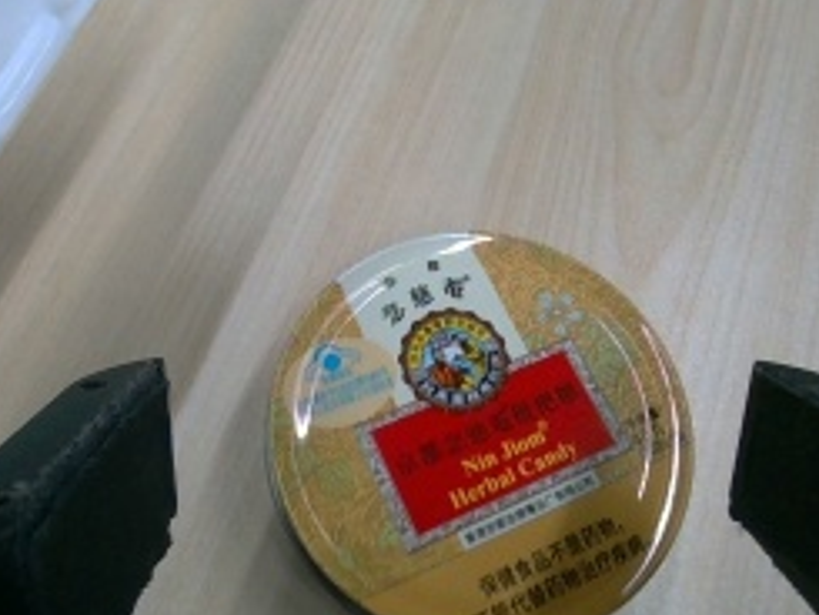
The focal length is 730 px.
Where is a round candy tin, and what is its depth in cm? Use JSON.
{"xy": [483, 426], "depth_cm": 11.8}
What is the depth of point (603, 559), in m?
0.112
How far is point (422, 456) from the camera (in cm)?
11.6
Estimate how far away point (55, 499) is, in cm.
6.6
